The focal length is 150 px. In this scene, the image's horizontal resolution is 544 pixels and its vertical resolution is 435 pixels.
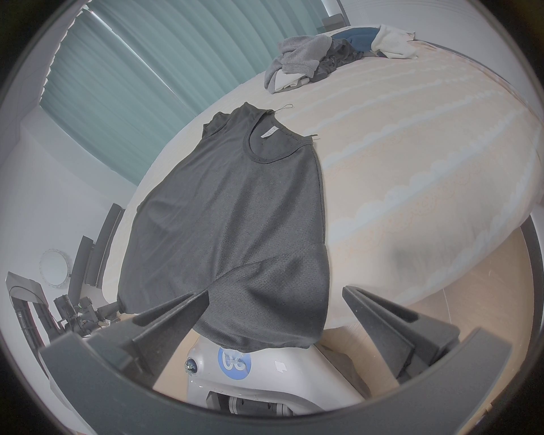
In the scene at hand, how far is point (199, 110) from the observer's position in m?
1.282

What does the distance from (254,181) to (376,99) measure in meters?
0.237

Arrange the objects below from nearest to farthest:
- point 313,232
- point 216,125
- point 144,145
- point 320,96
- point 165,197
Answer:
point 313,232 < point 320,96 < point 165,197 < point 216,125 < point 144,145

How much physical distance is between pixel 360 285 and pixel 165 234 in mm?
318

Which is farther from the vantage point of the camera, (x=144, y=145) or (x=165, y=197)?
(x=144, y=145)

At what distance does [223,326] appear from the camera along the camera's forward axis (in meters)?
0.122

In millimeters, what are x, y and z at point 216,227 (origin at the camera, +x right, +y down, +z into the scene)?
(-72, 13, 183)

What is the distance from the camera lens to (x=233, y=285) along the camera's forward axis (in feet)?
0.399

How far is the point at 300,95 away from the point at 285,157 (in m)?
0.225

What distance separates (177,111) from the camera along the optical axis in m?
1.233

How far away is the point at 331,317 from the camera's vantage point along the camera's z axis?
0.100 metres

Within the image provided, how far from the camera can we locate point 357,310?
0.067 meters

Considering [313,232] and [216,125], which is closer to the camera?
[313,232]

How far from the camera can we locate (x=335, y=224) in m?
0.118

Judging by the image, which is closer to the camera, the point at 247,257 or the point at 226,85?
the point at 247,257

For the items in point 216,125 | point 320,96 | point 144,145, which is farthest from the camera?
point 144,145

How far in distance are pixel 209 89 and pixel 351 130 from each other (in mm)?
1697

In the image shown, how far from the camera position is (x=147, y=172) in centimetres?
95.6

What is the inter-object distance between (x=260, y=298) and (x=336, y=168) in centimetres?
14.4

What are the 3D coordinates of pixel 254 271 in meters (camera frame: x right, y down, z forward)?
(-0.014, 0.045, 0.120)

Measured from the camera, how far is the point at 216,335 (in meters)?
0.126

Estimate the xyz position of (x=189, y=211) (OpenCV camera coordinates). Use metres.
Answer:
(-0.145, -0.011, 0.240)

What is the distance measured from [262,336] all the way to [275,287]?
5.0 cm
